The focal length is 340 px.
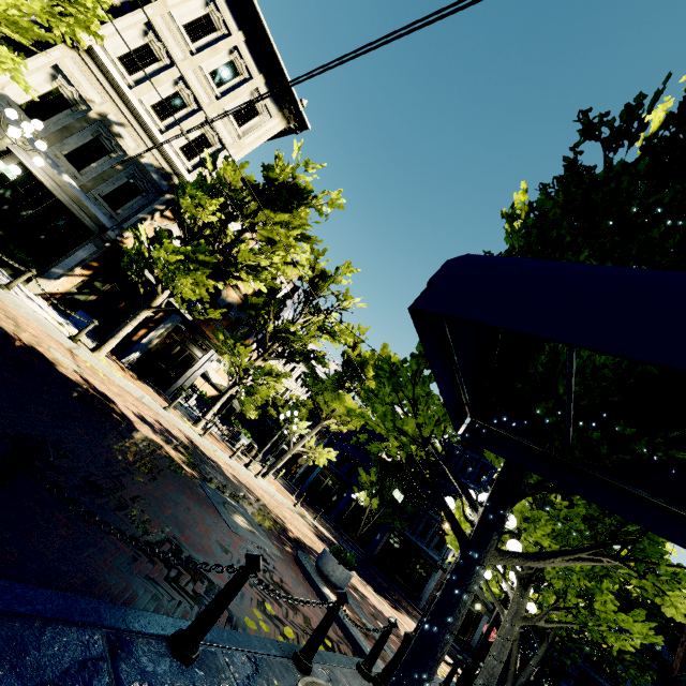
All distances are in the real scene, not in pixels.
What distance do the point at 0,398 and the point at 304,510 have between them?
70.0 feet

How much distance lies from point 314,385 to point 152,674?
54.3 ft

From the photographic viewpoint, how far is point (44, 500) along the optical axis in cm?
329

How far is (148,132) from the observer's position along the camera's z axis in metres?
13.4

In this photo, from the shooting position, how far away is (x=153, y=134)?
13.5 meters

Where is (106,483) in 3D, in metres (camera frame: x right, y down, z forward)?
(-3.13, 1.87, 4.54)

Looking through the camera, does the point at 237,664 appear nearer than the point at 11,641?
No

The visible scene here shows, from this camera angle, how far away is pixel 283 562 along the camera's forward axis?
798 cm

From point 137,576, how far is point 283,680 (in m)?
1.81

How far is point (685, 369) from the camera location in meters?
1.51

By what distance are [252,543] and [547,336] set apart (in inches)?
298

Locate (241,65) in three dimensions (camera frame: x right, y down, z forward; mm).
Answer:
(-4494, -12294, 15219)

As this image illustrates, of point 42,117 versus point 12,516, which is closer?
point 12,516

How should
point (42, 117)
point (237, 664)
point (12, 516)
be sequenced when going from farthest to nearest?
point (42, 117), point (237, 664), point (12, 516)

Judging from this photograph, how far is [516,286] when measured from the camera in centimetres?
226

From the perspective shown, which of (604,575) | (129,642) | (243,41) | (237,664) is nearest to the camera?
(129,642)

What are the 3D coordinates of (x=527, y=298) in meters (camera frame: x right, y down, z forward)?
(1.16, -0.28, 2.15)

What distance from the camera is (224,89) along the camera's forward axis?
1505 centimetres

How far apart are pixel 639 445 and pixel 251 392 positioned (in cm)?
3476

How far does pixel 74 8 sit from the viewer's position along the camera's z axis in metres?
8.86

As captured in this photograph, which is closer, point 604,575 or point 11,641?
point 11,641

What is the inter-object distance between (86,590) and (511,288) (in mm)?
3951

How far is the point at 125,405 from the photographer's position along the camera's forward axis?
366 inches
